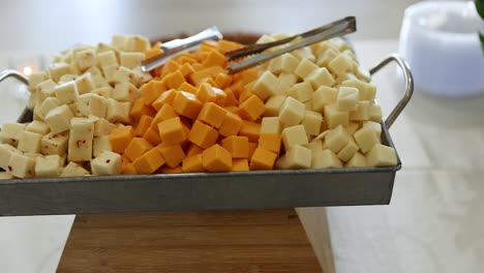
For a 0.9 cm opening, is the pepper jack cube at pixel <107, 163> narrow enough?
no
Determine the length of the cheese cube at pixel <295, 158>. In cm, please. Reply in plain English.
The physical length of the cheese cube at pixel <295, 158> comes to roughly 2.5 cm.
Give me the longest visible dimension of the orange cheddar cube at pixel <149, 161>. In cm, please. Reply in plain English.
The real-world length of the orange cheddar cube at pixel <149, 161> comes to approximately 2.0 cm.
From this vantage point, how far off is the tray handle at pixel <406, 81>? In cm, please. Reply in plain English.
Measured from the camera, the tray handle at pixel <406, 81> is 62.0 cm away.
